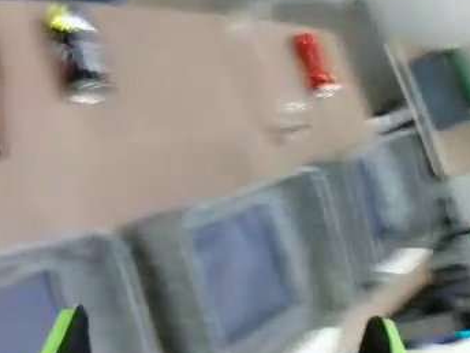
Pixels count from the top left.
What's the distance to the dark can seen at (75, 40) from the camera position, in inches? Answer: Estimated at 22.3 in.
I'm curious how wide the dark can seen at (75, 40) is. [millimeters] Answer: About 52 mm.
